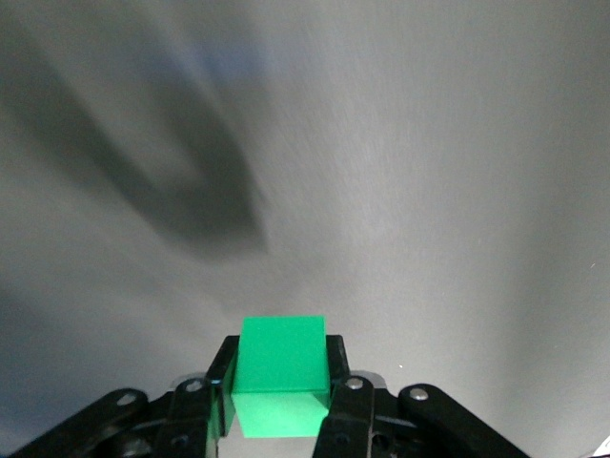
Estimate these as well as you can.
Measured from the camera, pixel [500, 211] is 217 millimetres away.
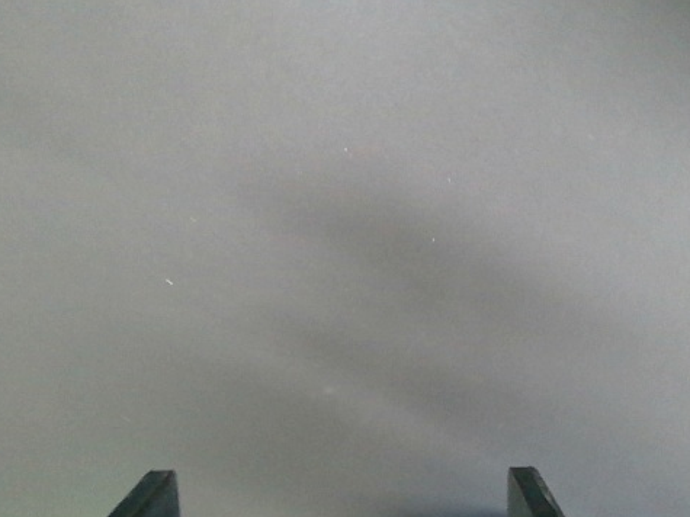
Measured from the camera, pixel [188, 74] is 409 millimetres away.
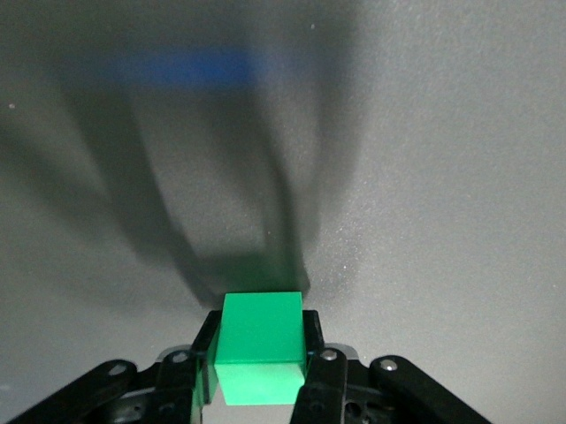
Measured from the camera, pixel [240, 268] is 146 millimetres away.
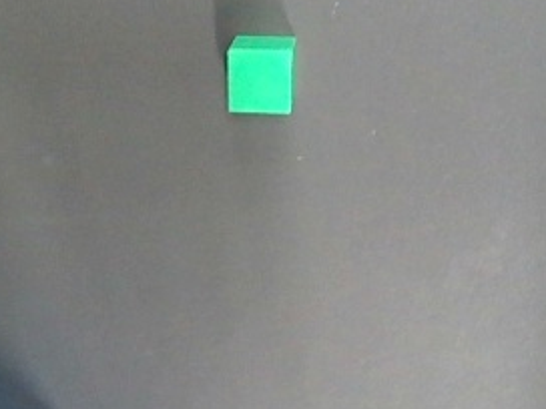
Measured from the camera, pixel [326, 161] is 485 millimetres away.
